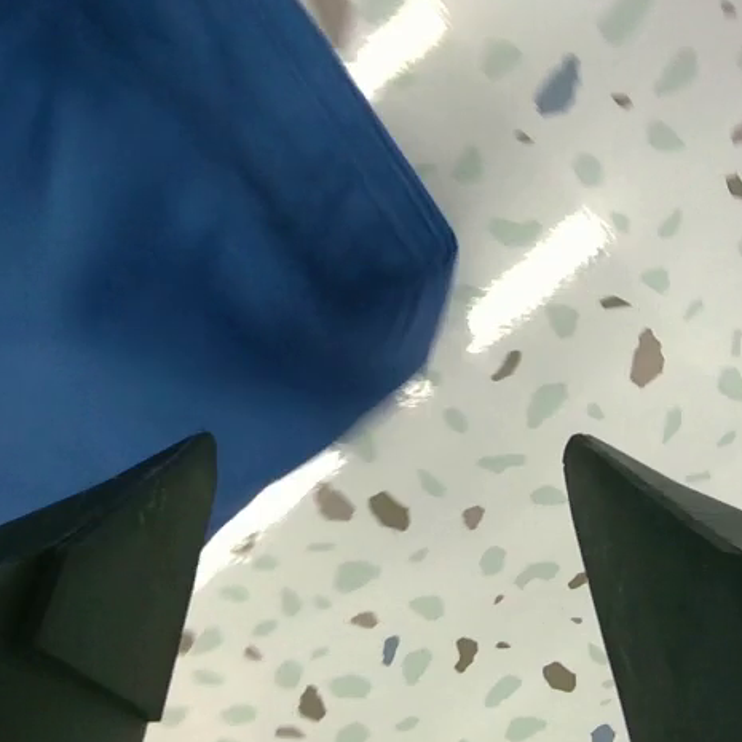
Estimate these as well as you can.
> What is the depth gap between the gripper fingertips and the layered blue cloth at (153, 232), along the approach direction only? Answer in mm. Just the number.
92
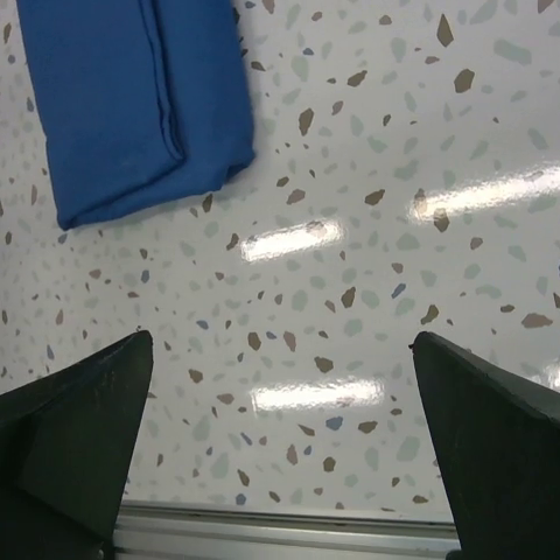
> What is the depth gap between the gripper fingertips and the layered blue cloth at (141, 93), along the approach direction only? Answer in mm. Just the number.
353
